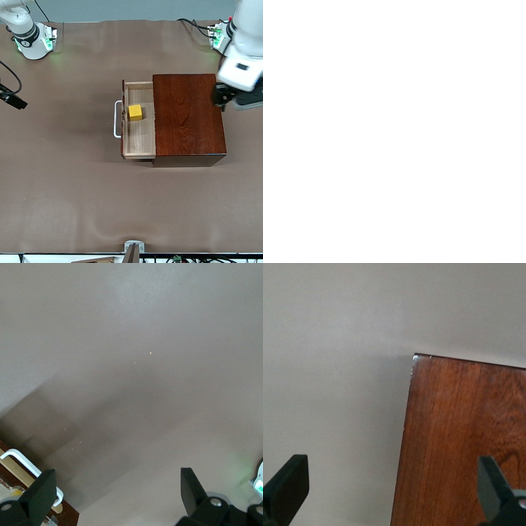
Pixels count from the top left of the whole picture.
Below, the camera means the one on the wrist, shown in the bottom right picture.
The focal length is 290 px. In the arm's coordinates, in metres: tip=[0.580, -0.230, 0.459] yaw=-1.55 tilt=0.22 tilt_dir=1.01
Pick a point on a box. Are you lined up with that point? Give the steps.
Box: at (497, 448)
Going straight down, the gripper lands at: (437, 410)
Error right in the picture ~ 0.082 m
Error up in the picture ~ -0.053 m
Picture right, in the arm's axes = (cos(yaw), sin(yaw)) = (cos(-1.55), sin(-1.55)) = (0.021, -1.000)
Picture up, in the arm's axes = (-sin(yaw), cos(yaw)) = (1.000, 0.021)
Move = error right * picture right + error up * picture up = 0.082 * (0.021, -1.000) + (-0.053) * (1.000, 0.021) = (-0.051, -0.083) m
Goal = tip + move = (0.580, -0.230) + (-0.051, -0.083) = (0.529, -0.313) m
Distance to move = sqrt((-0.051)**2 + (-0.083)**2) = 0.097 m
Lined up (within 0.02 m)? 0.097 >= 0.02, so no
